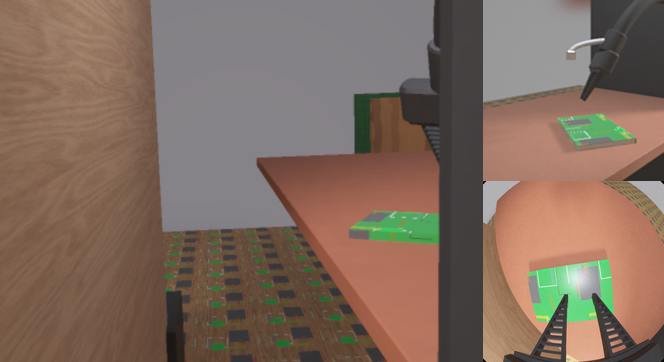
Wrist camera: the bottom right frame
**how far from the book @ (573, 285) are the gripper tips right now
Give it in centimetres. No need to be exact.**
7 centimetres

